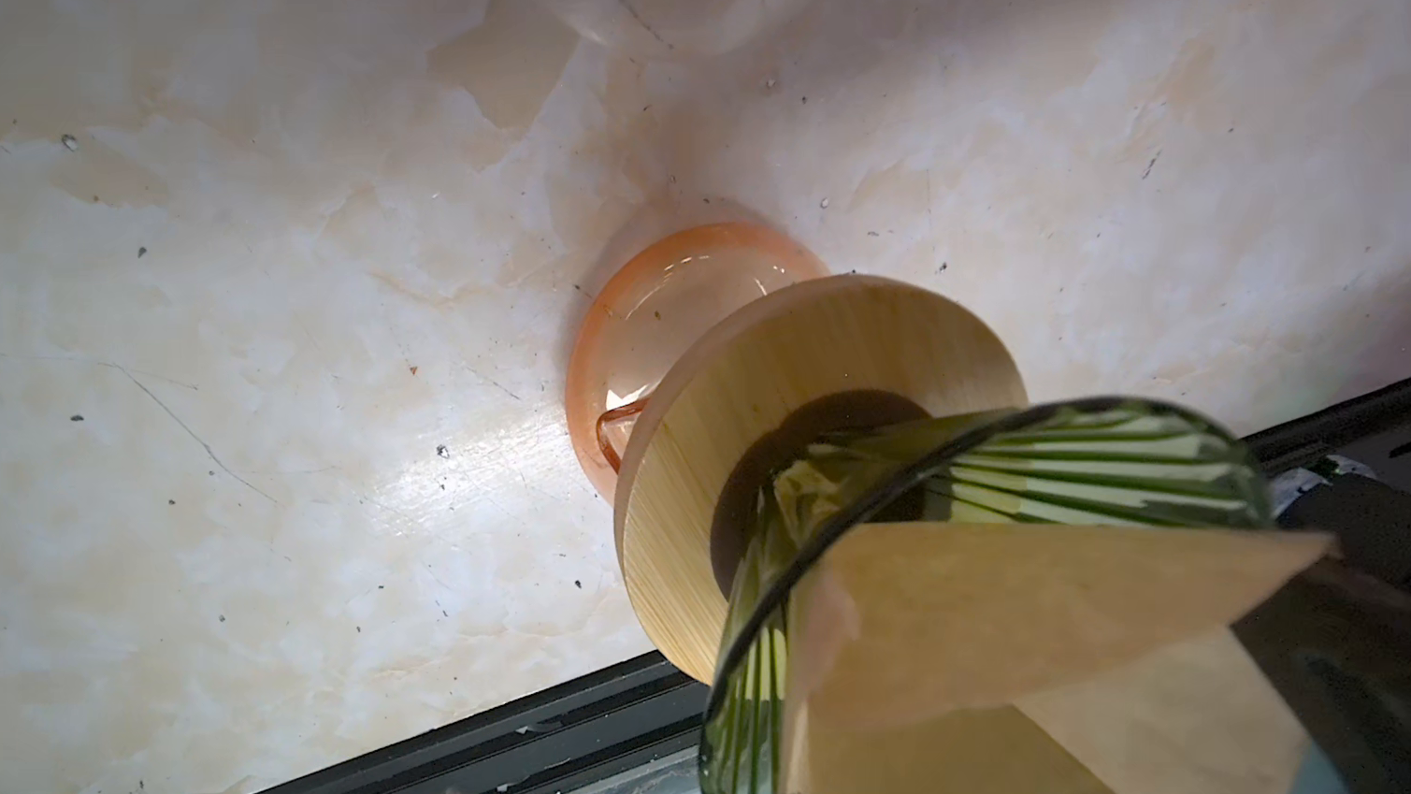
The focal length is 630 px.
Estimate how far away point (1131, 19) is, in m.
0.20
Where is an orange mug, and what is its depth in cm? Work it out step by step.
Location: (651, 293)
Edges: (569, 435), (763, 226)
Span in pixels = √((763 − 569)² + (435 − 226)²) = 285 px
True span ≈ 9.4 cm
Depth = focal length × true span ÷ span in pixels = 630 × 9.4 ÷ 285 = 20.8 cm
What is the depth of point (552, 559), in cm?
25.5
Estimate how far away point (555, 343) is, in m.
0.22
